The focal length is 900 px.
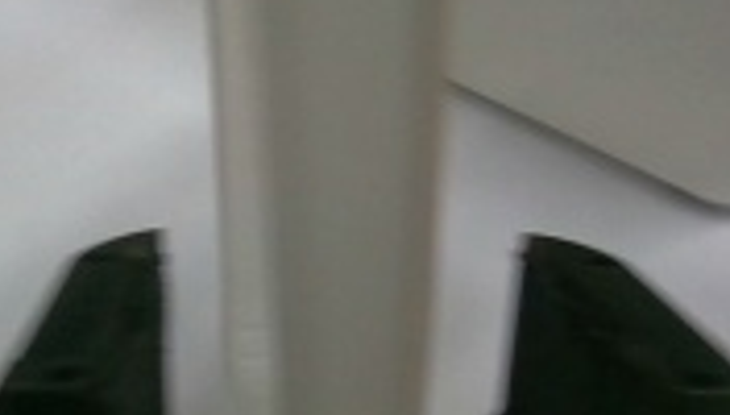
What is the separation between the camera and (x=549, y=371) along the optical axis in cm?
9.7

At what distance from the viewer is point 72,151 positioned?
0.29m

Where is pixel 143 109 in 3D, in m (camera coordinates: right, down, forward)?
(-0.078, -0.034, 0.310)

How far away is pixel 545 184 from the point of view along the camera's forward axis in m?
0.31

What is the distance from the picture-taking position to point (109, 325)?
0.08 metres

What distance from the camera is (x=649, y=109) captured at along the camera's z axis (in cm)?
29.9

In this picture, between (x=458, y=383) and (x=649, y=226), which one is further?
(x=649, y=226)

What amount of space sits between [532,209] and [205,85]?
12.2 cm

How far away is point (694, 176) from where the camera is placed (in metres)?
0.30

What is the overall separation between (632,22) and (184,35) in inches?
6.31

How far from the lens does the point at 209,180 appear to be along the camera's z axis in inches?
11.37

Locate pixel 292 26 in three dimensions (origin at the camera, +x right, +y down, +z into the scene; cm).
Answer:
(-0.5, -1.3, 6.6)

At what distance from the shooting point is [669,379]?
79 mm

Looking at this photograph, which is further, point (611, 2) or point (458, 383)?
point (611, 2)

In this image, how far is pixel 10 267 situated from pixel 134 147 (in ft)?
0.21

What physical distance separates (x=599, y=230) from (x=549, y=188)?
0.072 feet

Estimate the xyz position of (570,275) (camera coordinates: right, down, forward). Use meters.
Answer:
(0.021, 0.007, 0.099)

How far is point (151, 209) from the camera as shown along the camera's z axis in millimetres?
277

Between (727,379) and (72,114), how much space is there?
0.27 metres

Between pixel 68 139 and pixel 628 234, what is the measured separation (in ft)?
0.61
